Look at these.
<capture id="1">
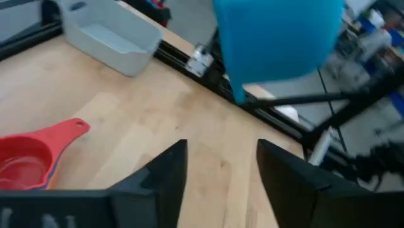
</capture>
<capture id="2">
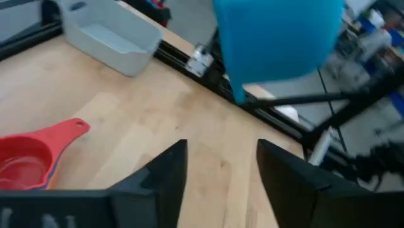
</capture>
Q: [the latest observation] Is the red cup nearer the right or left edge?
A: left
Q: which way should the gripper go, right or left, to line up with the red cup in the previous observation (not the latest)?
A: left
